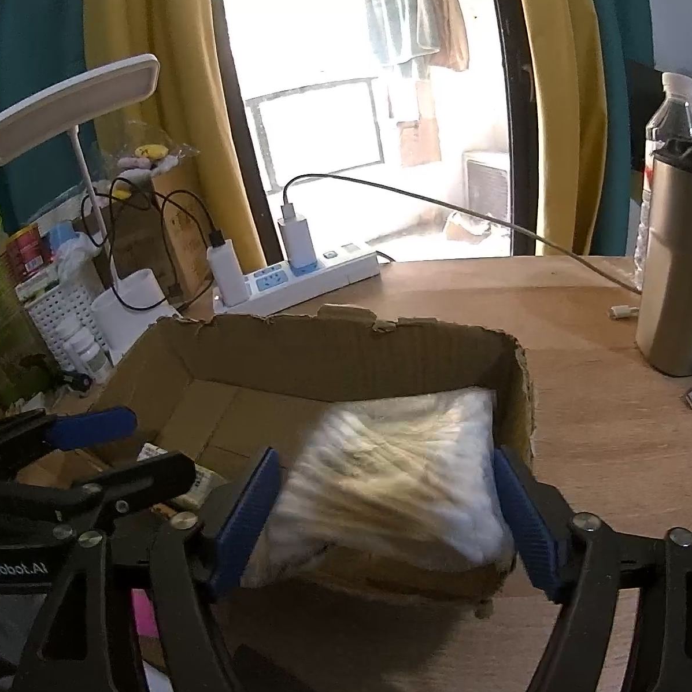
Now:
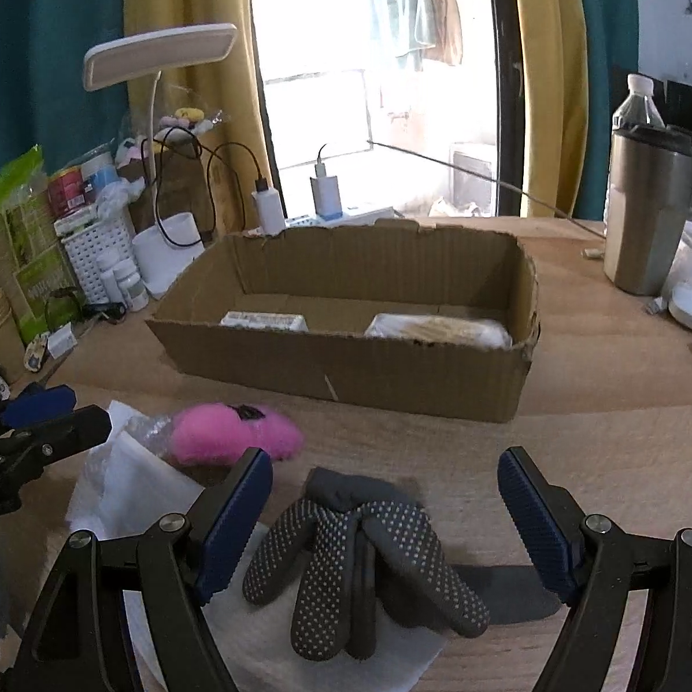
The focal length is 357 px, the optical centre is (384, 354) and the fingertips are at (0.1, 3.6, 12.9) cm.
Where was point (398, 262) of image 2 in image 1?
[355, 359]
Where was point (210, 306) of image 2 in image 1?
[150, 403]
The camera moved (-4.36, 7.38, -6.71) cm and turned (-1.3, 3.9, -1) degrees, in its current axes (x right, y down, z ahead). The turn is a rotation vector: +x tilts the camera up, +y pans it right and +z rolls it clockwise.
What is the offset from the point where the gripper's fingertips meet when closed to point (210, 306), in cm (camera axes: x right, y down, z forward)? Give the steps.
In image 1: (150, 403)
Lens distortion: too large to triangulate
Depth ~ 29.1 cm
Right of the camera ~ -15.6 cm
Down from the camera ~ -4.3 cm
Offset = (right, down, depth) - fingertips = (-15.6, -4.3, 29.1) - (0.1, 3.6, 12.9) = (-15.7, -7.9, 16.2) cm
Is that point where the fingertips would close? no
